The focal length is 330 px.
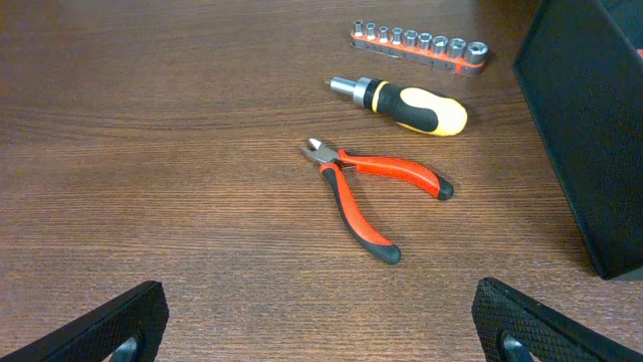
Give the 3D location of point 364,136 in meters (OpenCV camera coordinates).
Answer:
(0.033, -0.036, 0.255)

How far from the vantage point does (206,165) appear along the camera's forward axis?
0.845 ft

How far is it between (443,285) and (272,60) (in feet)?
0.817

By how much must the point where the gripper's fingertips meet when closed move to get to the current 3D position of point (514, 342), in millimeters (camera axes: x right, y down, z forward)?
(48, 6, -16)

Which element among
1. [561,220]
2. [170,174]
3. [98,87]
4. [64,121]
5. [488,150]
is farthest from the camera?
[98,87]

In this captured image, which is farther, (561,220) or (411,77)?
(411,77)

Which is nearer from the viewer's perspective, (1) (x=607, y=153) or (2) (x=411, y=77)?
(1) (x=607, y=153)

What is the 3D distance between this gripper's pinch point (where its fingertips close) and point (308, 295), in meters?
0.106

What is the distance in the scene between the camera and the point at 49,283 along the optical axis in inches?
8.63

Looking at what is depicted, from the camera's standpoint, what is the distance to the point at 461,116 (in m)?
0.224

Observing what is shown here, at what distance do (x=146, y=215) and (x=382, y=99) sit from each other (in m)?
0.195

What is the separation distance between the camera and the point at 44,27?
15.82 inches

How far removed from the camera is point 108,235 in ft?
0.766

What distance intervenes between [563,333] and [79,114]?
38.3 centimetres

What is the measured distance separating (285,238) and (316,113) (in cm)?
11.2

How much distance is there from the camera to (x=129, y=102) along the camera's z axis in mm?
310

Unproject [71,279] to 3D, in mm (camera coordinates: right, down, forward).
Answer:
(-170, 66, 219)

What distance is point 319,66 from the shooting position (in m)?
0.303

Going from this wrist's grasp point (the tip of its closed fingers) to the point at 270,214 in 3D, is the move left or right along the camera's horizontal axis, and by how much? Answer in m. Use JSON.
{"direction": "left", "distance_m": 0.035}

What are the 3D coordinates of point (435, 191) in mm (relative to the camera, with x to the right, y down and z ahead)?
(74, 6, 214)

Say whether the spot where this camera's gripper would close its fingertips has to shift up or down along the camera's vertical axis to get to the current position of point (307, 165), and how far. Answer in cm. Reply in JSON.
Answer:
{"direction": "up", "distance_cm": 4.6}

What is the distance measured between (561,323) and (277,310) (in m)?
0.155

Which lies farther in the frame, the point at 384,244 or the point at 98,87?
the point at 98,87

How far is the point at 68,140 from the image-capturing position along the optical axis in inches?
11.47

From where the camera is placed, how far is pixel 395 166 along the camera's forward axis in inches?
8.77

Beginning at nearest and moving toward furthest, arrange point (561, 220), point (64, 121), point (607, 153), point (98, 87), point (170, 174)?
point (607, 153), point (561, 220), point (170, 174), point (64, 121), point (98, 87)

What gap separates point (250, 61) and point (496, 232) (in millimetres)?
261
